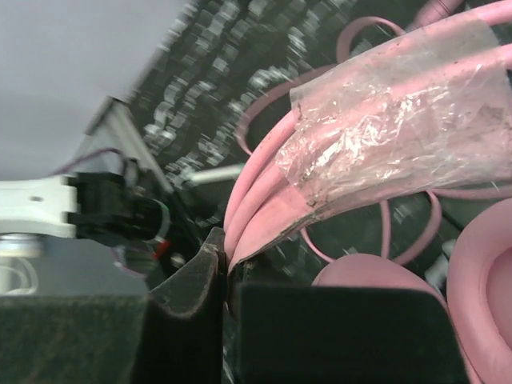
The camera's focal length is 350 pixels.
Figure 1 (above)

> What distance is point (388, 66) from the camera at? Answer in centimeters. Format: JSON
{"answer_cm": 8.5}
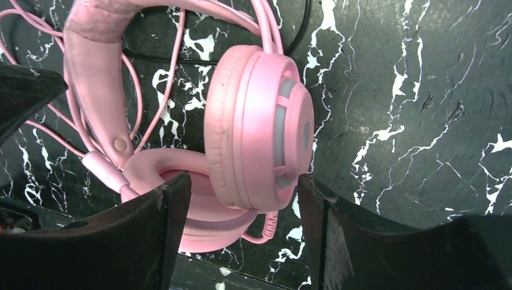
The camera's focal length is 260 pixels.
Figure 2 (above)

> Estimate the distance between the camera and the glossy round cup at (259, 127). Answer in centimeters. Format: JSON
{"answer_cm": 12.7}
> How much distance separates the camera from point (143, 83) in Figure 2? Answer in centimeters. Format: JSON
{"answer_cm": 24.4}
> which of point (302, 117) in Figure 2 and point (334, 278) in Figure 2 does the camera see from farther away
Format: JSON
{"answer": "point (302, 117) in Figure 2"}
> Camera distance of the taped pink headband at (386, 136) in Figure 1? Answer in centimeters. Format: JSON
{"answer_cm": 7.9}
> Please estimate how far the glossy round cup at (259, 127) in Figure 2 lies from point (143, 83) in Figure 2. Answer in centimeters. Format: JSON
{"answer_cm": 16.7}
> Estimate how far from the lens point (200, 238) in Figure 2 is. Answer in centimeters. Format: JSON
{"answer_cm": 16.5}
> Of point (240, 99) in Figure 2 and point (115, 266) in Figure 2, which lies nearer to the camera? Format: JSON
{"answer": "point (115, 266) in Figure 2"}
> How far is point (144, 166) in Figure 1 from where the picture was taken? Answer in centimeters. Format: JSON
{"answer_cm": 58.6}
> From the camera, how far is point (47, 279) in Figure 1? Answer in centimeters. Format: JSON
{"answer_cm": 69.6}
